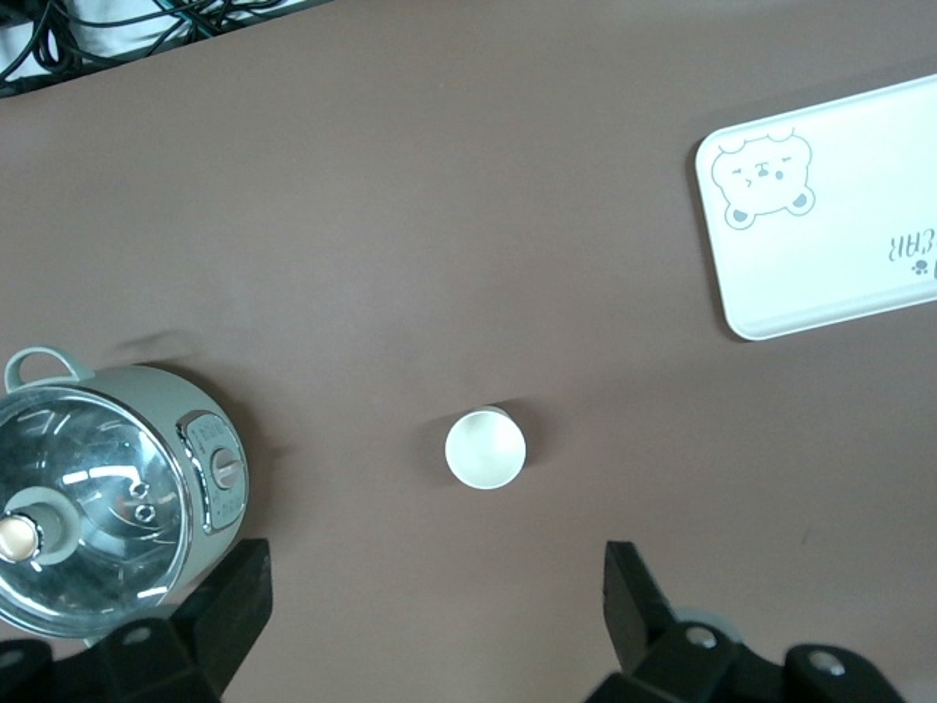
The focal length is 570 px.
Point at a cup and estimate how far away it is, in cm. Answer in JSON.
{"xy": [486, 447], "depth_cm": 54.7}
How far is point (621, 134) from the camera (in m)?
0.592
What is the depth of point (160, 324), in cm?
64.0
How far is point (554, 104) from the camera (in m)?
0.594
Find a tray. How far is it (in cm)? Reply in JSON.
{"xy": [817, 194], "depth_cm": 58.4}
